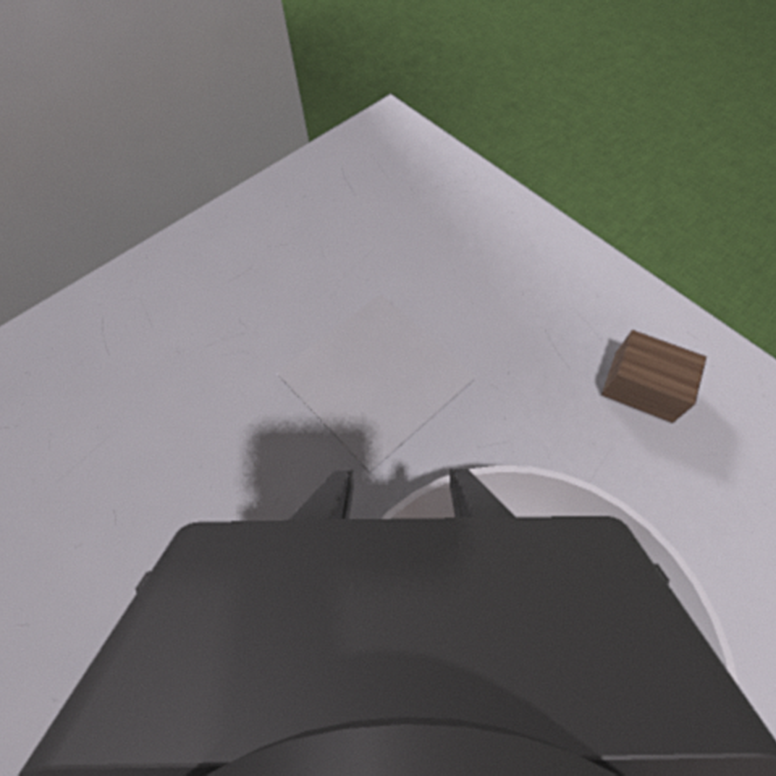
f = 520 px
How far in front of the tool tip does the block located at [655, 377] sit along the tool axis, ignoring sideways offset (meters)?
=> 0.125 m
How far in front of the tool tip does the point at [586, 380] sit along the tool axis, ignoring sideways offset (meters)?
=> 0.154 m
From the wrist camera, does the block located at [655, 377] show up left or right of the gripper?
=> Right
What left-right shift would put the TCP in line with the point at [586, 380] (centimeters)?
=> Right: 11.1 cm
